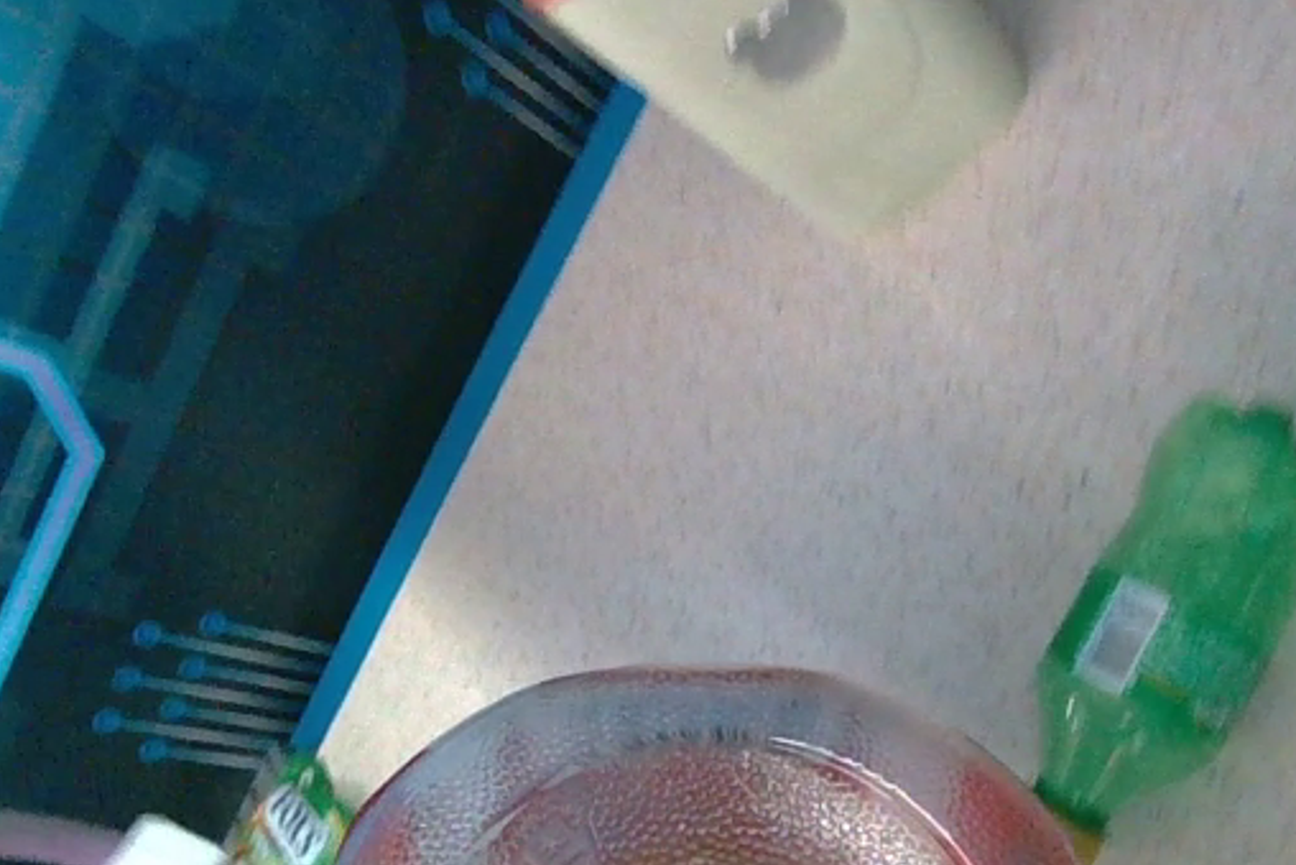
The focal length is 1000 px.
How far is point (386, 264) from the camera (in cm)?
68.8
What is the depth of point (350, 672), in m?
0.759
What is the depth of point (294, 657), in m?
0.773
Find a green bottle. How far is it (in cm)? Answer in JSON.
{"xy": [1151, 667], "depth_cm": 29.9}
